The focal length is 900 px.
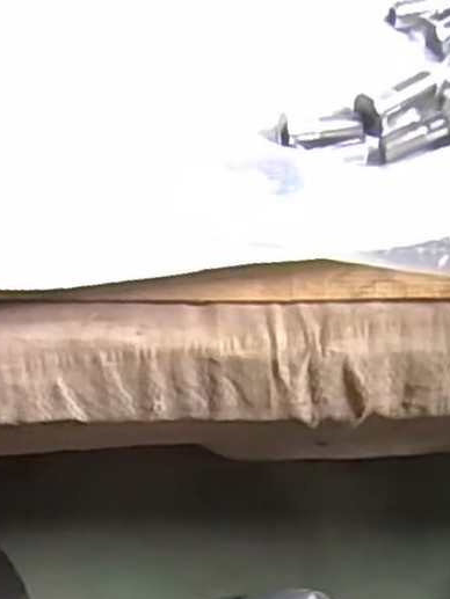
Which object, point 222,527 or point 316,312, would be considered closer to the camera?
point 316,312

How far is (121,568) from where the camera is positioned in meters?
0.664

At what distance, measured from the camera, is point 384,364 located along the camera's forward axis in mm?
386

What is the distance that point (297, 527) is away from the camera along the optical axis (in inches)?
25.49

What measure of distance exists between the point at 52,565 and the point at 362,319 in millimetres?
388

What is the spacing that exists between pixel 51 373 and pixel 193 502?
12.25 inches

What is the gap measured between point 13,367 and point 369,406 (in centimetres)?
15.8

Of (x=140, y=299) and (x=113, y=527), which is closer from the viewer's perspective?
(x=140, y=299)

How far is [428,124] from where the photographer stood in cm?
39.1

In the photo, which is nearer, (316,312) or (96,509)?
(316,312)

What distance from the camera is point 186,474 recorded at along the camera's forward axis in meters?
0.679

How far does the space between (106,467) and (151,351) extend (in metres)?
0.326

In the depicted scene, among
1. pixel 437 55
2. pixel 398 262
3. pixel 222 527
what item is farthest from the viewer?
pixel 222 527

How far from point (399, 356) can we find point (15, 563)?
39.8 cm

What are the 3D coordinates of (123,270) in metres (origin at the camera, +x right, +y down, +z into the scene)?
(-0.042, -0.011, 0.378)

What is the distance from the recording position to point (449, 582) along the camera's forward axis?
62.9cm

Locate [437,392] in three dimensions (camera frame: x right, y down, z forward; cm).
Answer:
(9.4, 4.1, 39.4)

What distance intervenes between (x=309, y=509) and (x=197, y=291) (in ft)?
1.025

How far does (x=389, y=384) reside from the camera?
0.392 m

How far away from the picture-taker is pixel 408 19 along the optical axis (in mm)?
410

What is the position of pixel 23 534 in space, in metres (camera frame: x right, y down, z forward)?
(-0.154, 0.179, 0.666)

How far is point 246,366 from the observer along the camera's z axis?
386 mm

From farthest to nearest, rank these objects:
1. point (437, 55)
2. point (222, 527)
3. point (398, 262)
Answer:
point (222, 527) > point (437, 55) > point (398, 262)
